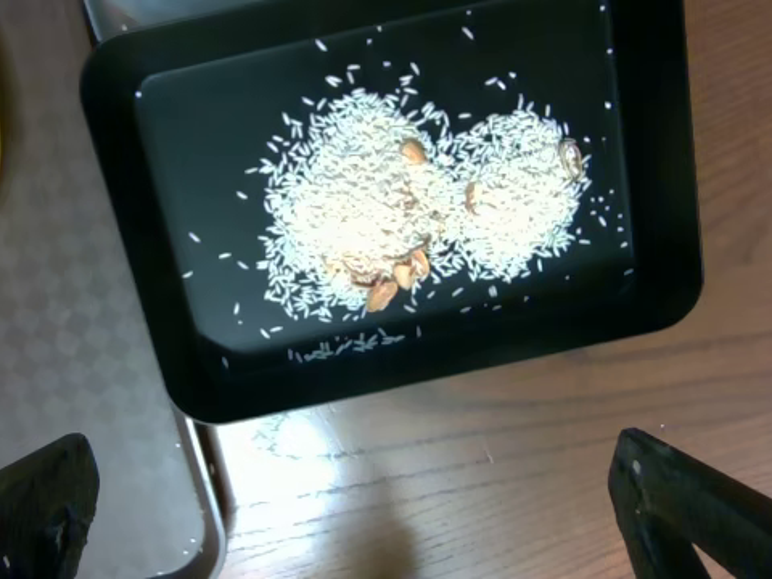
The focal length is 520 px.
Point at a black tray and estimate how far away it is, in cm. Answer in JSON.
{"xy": [192, 81], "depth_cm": 26.5}
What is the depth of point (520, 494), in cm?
32.2
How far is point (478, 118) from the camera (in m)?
0.274
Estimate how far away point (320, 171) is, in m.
0.276
